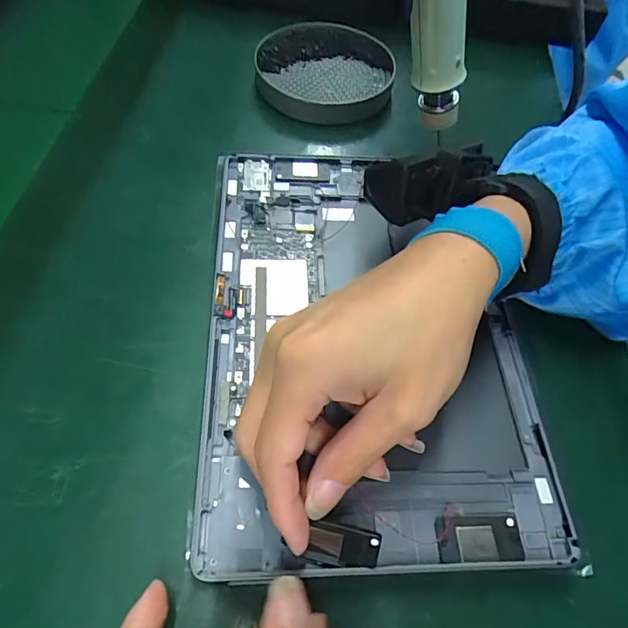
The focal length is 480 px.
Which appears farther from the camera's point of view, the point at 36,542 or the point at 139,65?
the point at 139,65

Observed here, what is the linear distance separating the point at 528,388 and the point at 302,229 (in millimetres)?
159

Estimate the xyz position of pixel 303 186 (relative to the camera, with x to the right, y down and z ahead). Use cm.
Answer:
(-0.7, -8.5, 31.8)

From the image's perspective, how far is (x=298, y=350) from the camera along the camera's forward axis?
167mm

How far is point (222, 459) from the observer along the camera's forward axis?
0.716 feet

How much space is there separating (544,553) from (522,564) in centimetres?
1.5

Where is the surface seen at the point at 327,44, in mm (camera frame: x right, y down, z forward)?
(12, -238, 420)

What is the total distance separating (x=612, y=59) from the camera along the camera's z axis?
771 millimetres

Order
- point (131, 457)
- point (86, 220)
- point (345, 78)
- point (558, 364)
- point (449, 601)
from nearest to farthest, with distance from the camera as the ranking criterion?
point (449, 601)
point (131, 457)
point (558, 364)
point (86, 220)
point (345, 78)

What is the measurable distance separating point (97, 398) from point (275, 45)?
0.330 m

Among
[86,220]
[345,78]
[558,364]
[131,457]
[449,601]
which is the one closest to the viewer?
[449,601]

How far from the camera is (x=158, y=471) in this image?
0.230 metres

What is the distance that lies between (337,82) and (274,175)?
0.443 feet

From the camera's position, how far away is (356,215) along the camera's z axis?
0.310 m

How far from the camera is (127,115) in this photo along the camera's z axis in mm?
373

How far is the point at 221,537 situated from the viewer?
0.199 m

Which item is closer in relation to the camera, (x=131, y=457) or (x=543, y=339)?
(x=131, y=457)

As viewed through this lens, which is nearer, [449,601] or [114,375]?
[449,601]

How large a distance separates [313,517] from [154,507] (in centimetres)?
8.2

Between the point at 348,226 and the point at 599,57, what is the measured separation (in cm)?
69.8

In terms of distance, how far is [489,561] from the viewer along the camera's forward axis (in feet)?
0.660

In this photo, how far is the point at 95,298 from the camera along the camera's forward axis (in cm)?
27.9

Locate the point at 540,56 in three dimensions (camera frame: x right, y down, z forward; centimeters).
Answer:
(21.7, -24.7, 45.6)
